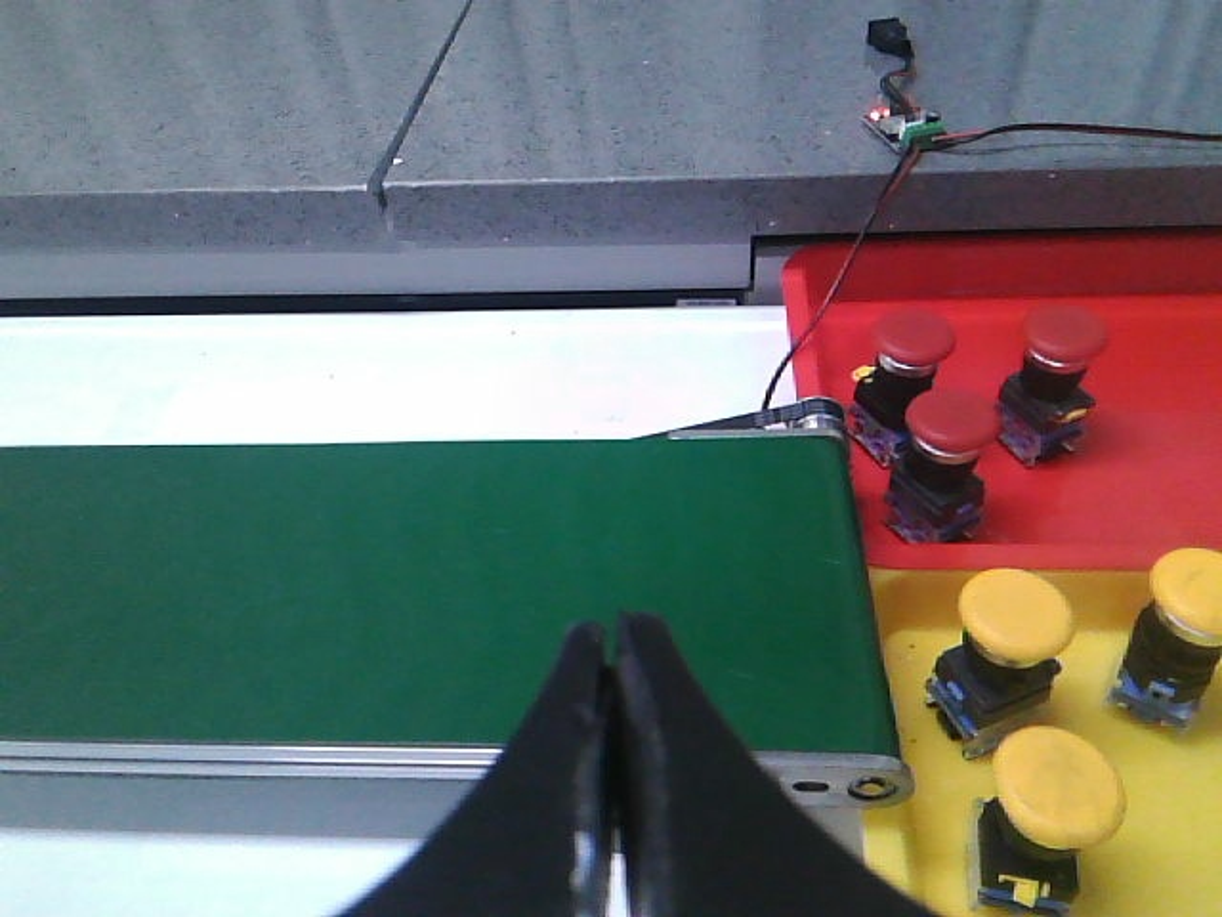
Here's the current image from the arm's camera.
Express the location of the yellow button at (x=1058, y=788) relative to the camera as a 3D vector in cm, with the axes being x right, y down, z forward. -> [13.3, 10.5, 28.4]
